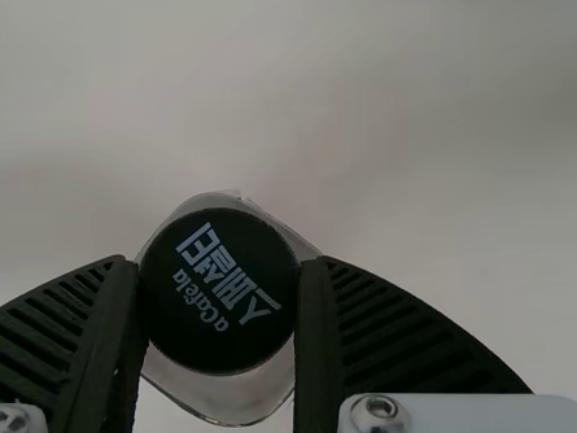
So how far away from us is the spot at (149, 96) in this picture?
~31.8 cm
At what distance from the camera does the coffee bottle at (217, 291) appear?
~11.9 cm
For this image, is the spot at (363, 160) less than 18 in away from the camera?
Yes
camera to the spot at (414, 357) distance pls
~9.0 cm
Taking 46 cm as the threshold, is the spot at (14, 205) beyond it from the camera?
No
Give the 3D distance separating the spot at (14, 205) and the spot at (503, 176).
~30.2 cm
